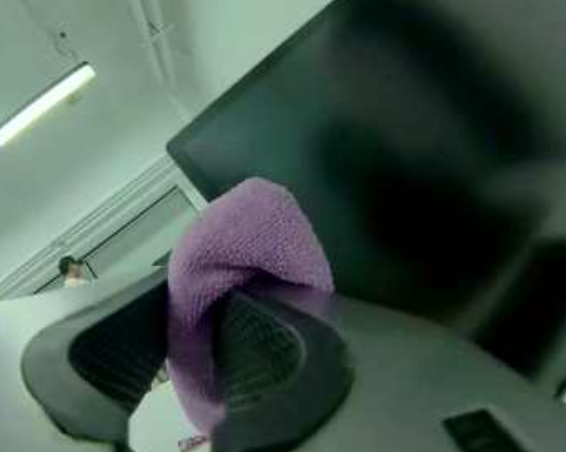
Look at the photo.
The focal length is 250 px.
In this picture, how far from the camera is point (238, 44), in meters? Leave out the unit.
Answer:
1.699
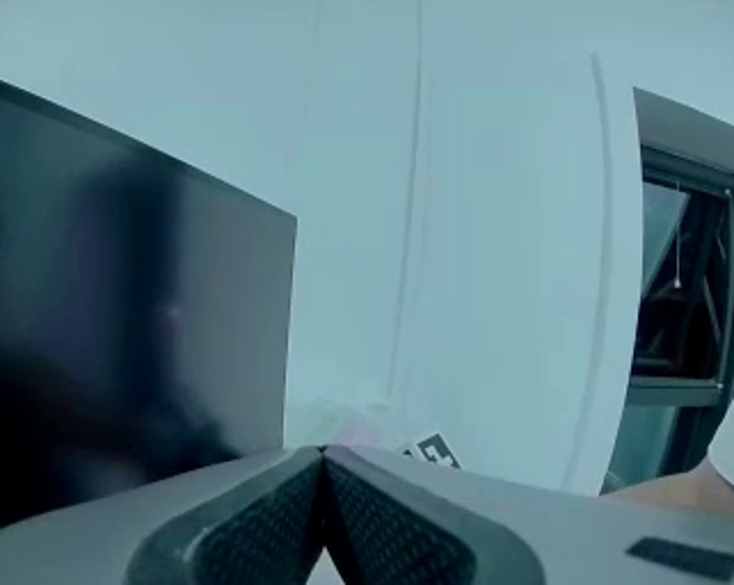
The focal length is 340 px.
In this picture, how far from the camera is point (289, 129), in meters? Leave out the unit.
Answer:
0.867
